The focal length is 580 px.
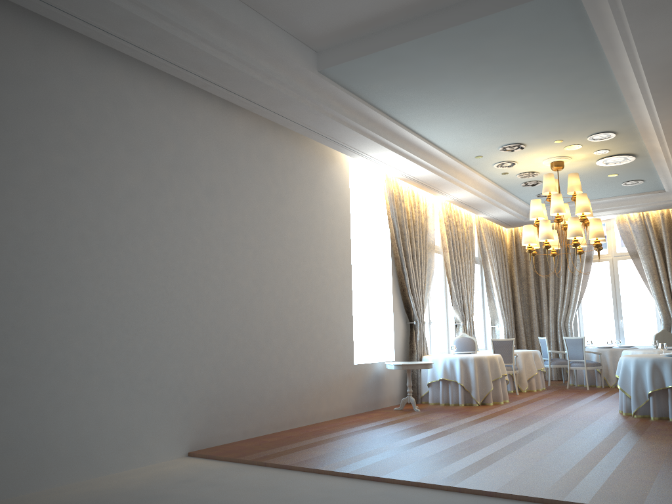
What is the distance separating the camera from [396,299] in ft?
34.9

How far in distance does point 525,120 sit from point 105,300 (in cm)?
634

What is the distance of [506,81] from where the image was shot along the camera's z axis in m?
7.27

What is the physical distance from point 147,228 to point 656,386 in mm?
6923

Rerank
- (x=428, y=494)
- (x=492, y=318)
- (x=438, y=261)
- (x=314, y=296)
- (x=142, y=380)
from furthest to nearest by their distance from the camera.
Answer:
(x=492, y=318) > (x=438, y=261) > (x=314, y=296) > (x=142, y=380) > (x=428, y=494)

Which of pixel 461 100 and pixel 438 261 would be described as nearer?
pixel 461 100

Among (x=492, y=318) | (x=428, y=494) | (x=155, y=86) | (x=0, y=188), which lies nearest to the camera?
(x=428, y=494)

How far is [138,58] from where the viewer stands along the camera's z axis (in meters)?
5.95

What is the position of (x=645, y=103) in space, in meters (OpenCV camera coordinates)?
(4.02, -1.93, 7.56)

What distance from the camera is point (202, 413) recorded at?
6.50 m

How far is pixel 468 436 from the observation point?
22.6 feet

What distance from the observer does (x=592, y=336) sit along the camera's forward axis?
20.8m

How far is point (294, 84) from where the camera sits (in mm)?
6874

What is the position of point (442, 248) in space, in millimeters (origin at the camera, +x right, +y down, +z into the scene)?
(2315, -78, 12633)

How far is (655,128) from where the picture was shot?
8.52 m

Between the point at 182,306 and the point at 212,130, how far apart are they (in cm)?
220

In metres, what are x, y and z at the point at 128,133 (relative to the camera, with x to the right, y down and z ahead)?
(-2.16, -1.23, 6.04)

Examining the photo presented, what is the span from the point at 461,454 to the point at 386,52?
4.36 m

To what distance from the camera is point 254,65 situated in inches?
248

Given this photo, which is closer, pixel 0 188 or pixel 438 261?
pixel 0 188

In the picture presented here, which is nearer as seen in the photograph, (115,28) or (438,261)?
(115,28)

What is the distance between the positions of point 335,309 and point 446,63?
3967 millimetres

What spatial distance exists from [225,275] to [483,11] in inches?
160
